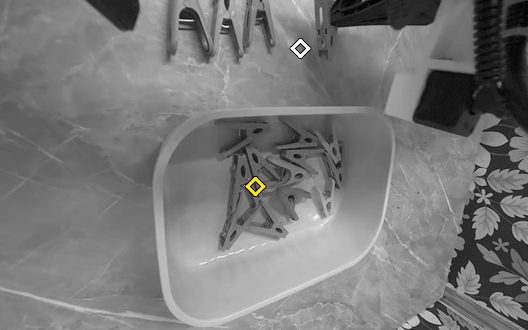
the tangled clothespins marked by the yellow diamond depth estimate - 261 millimetres
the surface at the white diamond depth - 264 millimetres
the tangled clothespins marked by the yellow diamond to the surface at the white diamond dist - 142 millimetres
